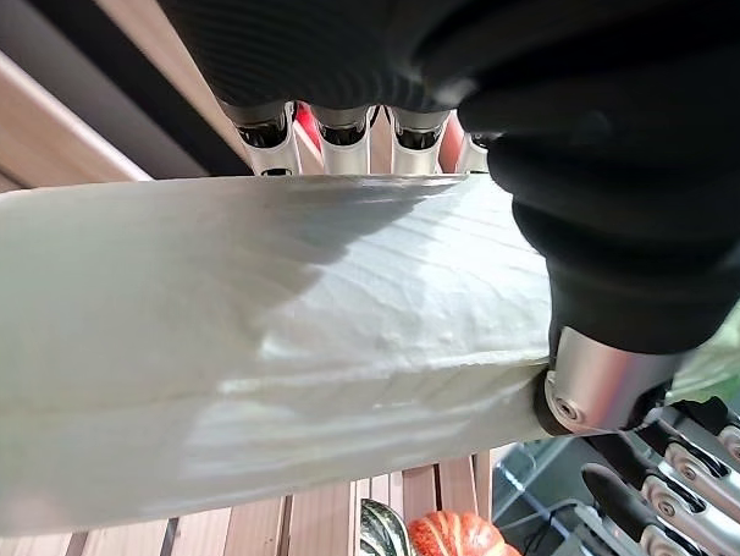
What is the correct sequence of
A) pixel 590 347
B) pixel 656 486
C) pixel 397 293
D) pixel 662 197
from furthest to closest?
pixel 656 486, pixel 397 293, pixel 590 347, pixel 662 197

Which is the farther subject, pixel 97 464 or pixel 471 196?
pixel 471 196

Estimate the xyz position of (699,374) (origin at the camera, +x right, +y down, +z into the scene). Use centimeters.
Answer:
(11.3, 3.3, 12.7)

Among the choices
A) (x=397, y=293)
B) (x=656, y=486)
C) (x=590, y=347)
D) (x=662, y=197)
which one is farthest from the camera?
(x=656, y=486)

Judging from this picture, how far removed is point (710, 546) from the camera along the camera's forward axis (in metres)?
0.14

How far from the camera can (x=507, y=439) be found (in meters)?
0.11

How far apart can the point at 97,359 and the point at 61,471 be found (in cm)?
2.5

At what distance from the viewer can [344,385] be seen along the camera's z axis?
8.4cm

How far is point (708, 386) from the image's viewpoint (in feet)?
0.43

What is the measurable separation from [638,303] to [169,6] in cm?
8.8

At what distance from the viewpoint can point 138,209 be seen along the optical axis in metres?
0.10

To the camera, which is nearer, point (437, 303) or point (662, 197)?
point (662, 197)

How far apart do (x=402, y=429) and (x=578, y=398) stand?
0.04 m

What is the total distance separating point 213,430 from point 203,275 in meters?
0.04

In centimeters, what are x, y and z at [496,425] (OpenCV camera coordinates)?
(3.5, 4.1, 10.3)

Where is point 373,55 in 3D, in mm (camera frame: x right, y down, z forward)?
(1, -35, 64)

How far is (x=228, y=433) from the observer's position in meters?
0.08

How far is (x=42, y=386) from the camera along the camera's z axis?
0.236 ft

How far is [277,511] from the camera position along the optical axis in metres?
0.35

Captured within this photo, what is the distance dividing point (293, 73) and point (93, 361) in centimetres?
6.7

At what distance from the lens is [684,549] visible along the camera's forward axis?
0.14 meters

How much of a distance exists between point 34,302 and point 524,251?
117 mm

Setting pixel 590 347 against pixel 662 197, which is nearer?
pixel 662 197
